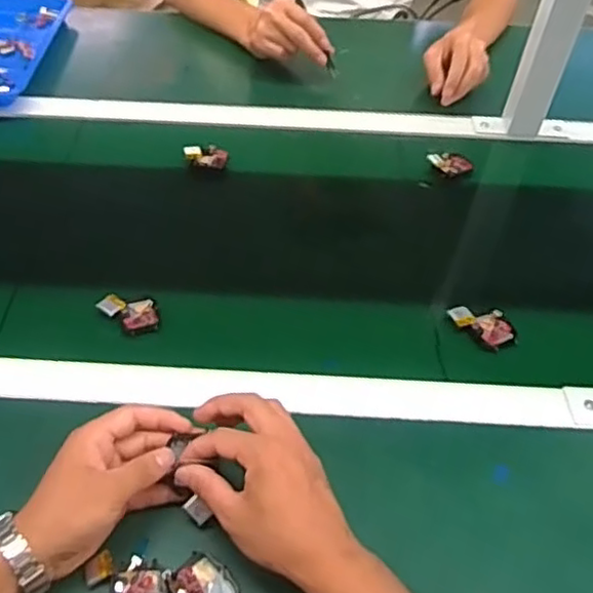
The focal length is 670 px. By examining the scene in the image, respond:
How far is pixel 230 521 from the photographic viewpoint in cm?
43.1

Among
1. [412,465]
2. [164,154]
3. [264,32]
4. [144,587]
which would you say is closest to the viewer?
[144,587]

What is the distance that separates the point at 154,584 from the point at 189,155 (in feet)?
1.62

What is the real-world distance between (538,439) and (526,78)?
45.7 centimetres

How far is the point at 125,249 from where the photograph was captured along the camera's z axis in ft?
2.71

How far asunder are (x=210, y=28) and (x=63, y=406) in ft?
2.19

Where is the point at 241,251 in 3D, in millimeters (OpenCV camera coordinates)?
(-72, -58, 864)

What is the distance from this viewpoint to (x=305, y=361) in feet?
1.95

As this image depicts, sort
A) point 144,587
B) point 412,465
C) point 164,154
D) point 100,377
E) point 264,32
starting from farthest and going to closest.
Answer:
point 264,32
point 164,154
point 100,377
point 412,465
point 144,587

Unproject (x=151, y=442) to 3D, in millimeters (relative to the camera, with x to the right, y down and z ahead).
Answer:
(-106, 107, 478)

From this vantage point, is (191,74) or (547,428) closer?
(547,428)

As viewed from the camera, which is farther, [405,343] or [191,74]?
[191,74]

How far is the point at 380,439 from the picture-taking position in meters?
0.55

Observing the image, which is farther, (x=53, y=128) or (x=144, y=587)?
(x=53, y=128)

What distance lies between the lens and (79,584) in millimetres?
444

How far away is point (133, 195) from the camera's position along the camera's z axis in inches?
31.66

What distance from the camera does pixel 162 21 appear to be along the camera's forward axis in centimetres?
102.2

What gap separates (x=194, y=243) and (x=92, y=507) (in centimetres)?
45.7

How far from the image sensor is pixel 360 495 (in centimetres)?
50.7

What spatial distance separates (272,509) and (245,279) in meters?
0.50

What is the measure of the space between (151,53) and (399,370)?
65.3 centimetres

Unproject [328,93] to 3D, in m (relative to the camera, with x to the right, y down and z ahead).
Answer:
(0.044, -0.284, 0.946)

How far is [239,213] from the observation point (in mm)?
837
